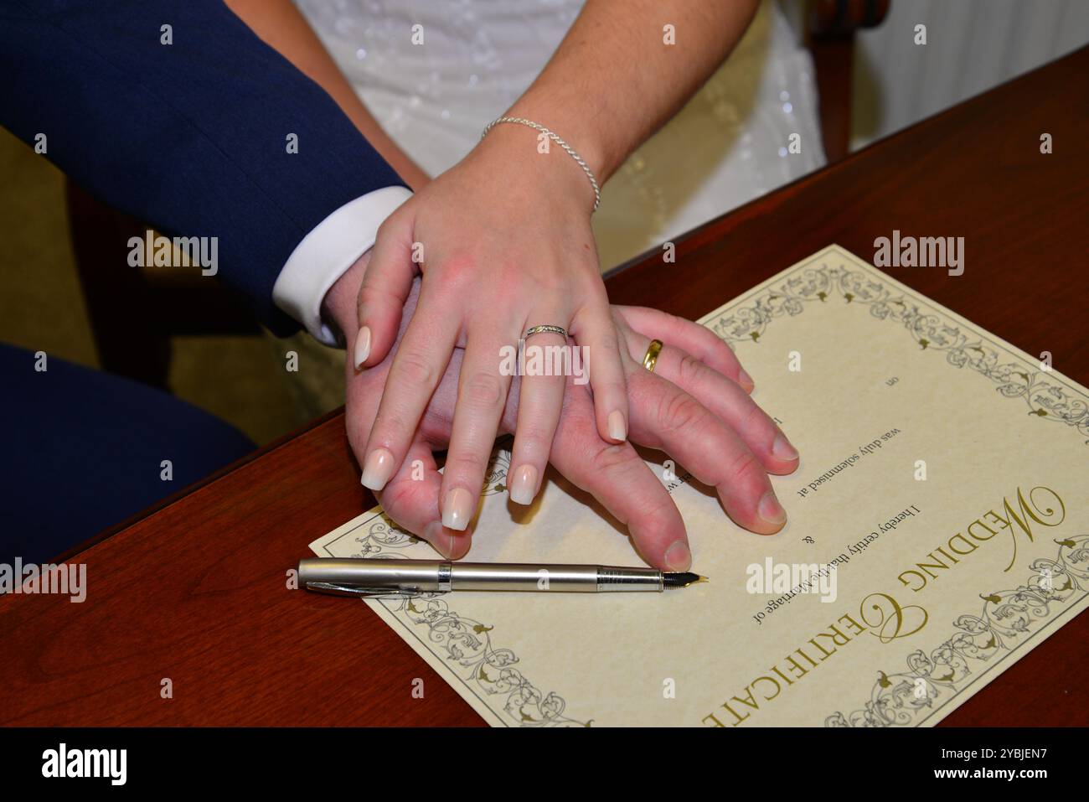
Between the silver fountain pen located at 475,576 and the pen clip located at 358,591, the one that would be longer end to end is the silver fountain pen.
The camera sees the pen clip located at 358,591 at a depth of 54.6 centimetres.
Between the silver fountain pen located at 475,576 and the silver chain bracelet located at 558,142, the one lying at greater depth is the silver chain bracelet.
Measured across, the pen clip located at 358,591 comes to 0.4 centimetres.
